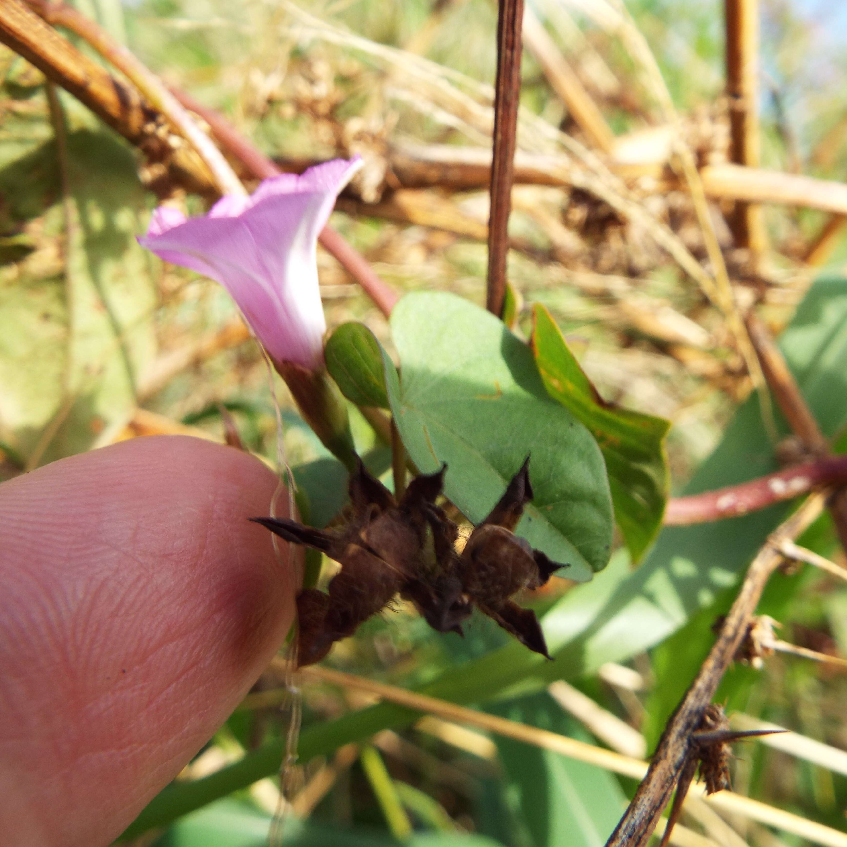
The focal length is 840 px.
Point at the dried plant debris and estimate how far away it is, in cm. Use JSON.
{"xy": [418, 564], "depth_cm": 4.7}
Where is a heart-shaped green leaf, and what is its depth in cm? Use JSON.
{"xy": [497, 428], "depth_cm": 5.4}
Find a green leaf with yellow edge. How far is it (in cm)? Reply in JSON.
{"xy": [611, 436], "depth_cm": 6.1}
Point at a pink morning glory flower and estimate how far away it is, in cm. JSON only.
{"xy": [264, 254], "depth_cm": 5.1}
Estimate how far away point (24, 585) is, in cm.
5.5
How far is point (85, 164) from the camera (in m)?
0.077
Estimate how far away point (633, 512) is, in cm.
6.3
